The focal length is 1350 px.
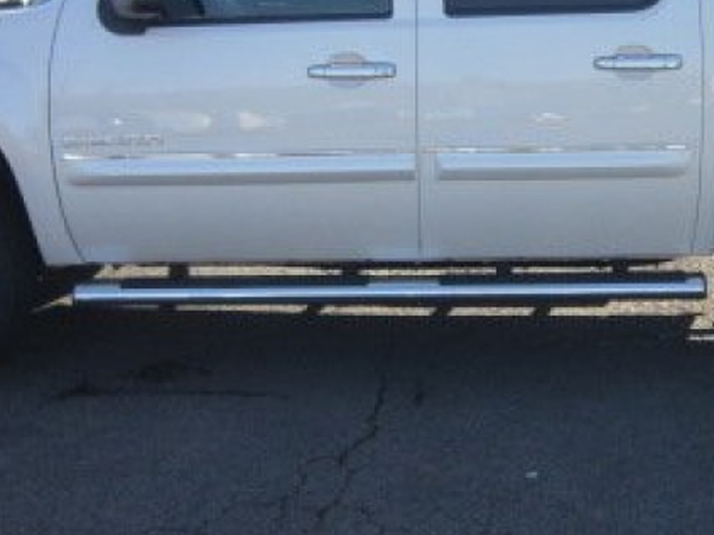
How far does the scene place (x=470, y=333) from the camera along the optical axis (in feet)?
19.0

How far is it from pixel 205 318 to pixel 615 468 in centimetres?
241

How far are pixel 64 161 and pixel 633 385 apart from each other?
2274 mm

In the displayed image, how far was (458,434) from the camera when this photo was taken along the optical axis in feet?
15.5

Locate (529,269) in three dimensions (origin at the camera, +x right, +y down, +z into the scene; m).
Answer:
(0.71, 0.01, 5.53)

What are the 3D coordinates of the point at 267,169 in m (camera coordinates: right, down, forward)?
(-0.32, -0.36, 4.94)

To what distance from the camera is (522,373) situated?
5.30m

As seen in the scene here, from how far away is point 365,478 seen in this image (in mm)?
4404

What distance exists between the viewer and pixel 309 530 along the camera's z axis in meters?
4.06

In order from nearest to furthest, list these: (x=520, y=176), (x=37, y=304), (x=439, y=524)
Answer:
1. (x=439, y=524)
2. (x=520, y=176)
3. (x=37, y=304)

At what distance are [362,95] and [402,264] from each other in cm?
68

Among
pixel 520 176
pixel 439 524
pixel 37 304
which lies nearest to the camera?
pixel 439 524

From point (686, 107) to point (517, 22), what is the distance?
677 millimetres

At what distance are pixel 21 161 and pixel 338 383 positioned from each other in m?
1.44

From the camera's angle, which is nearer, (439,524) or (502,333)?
(439,524)

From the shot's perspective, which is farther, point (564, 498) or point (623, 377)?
point (623, 377)

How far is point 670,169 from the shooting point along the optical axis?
479 cm

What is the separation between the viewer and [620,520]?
158 inches

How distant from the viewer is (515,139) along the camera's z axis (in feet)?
15.8

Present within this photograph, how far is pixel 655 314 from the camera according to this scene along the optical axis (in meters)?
5.94

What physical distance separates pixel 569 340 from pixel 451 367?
588 mm

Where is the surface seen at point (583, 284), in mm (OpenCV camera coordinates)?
(844, 64, 5013)

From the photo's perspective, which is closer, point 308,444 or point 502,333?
point 308,444
